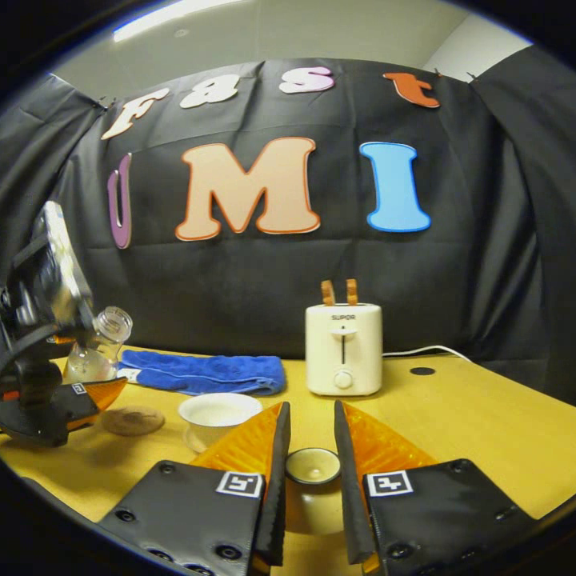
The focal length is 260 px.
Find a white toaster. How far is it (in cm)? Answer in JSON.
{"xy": [341, 326], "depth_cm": 40.1}
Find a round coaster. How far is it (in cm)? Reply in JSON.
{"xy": [134, 421], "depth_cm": 25.1}
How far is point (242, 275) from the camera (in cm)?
63.8
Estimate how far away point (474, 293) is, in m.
0.607
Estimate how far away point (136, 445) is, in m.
0.202
